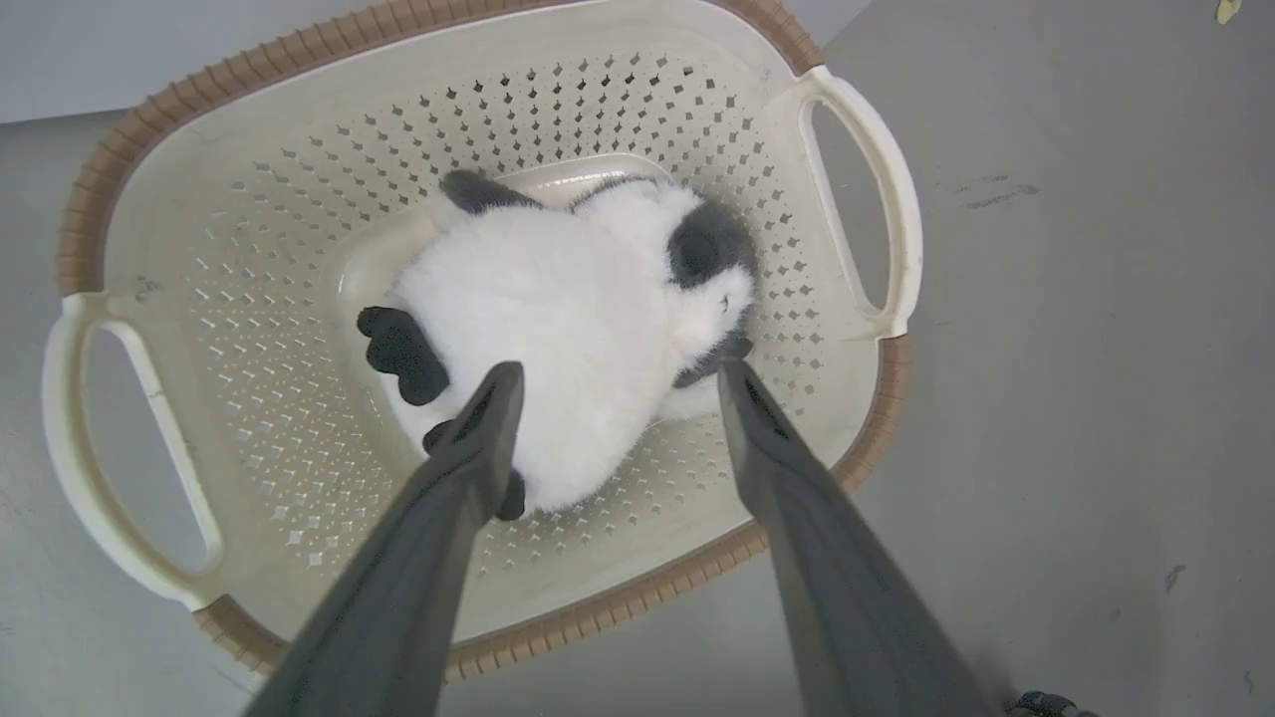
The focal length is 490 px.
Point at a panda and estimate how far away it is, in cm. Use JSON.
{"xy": [559, 299], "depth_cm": 21.4}
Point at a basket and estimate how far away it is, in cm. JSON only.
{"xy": [299, 178], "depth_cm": 23.5}
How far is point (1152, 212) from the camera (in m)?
0.41
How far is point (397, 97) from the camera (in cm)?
21.3
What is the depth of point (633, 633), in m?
0.35
